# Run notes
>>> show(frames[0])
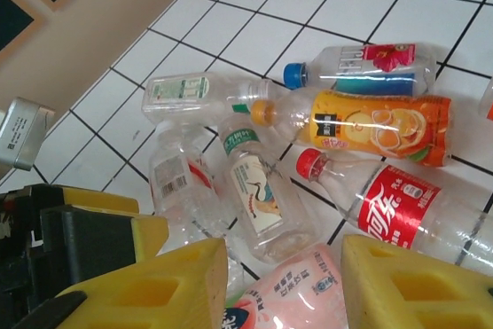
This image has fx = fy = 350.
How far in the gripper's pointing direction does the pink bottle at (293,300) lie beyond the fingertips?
10.5 cm
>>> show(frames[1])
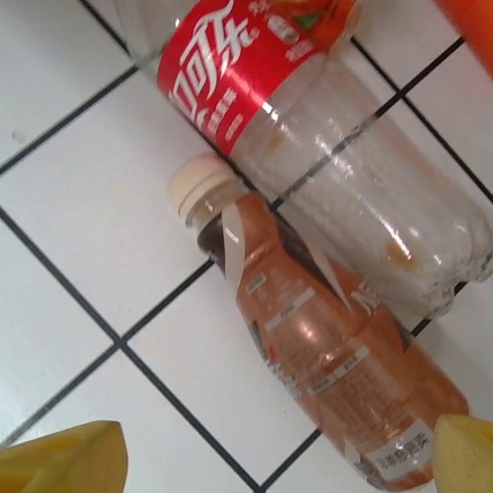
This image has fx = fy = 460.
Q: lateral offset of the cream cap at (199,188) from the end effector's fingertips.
3.2 cm to the left
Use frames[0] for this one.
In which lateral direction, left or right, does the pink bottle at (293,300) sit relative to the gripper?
Right
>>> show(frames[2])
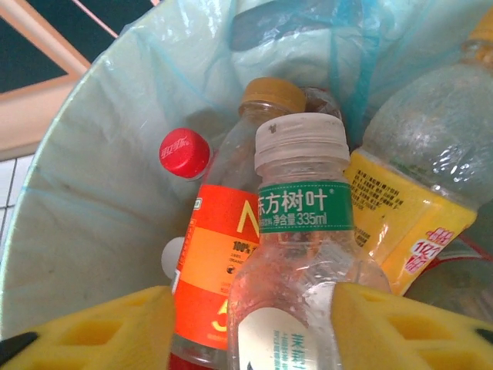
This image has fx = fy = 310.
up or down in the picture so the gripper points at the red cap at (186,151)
Up
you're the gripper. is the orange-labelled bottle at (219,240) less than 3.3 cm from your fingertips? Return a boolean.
False
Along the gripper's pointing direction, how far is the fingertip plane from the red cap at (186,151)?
10.7 cm
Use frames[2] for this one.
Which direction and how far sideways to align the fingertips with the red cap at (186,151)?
3.9 cm to the left
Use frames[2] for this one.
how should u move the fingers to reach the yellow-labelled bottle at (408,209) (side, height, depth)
6.5 cm to the right; 0.9 cm up; 4.0 cm forward
